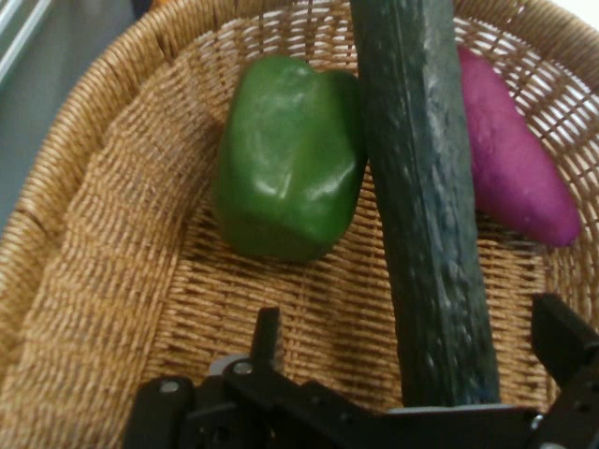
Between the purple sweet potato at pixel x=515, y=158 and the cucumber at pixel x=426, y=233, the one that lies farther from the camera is the purple sweet potato.
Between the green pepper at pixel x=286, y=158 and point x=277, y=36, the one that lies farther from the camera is point x=277, y=36.
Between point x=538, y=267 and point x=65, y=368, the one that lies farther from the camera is point x=538, y=267.
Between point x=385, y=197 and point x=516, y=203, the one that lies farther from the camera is point x=516, y=203.
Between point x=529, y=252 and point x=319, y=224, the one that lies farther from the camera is point x=529, y=252.
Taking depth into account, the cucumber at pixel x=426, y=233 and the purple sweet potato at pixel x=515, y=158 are 87 mm apart.
